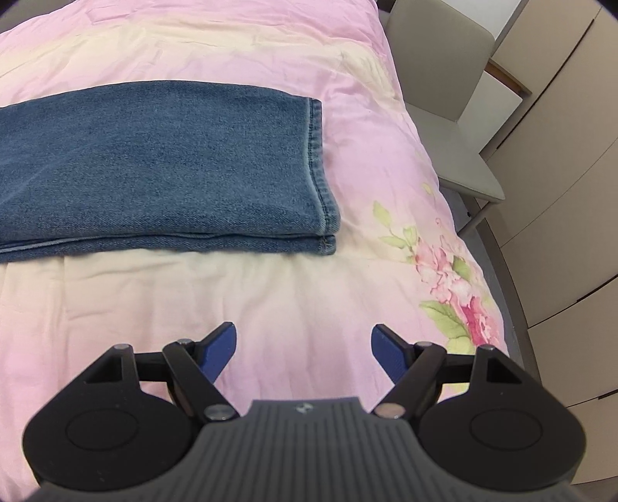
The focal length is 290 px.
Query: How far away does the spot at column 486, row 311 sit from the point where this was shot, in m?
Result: 0.245 metres
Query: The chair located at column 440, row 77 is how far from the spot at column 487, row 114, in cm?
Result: 42.2 centimetres
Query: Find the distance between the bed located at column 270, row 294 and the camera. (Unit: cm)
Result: 19.4 centimetres
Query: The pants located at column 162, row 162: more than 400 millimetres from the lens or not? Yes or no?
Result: No
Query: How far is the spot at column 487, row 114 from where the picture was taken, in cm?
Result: 96.0 centimetres
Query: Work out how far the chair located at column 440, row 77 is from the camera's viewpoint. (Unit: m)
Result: 0.728 metres
